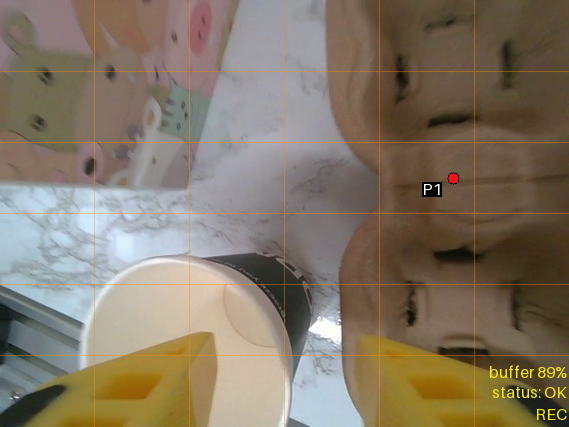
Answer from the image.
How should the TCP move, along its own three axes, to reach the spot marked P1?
Relative to the gripper's fingertips, the spot marked P1 is positioned 0.062 m right, 0.029 m up and 0.054 m forward.
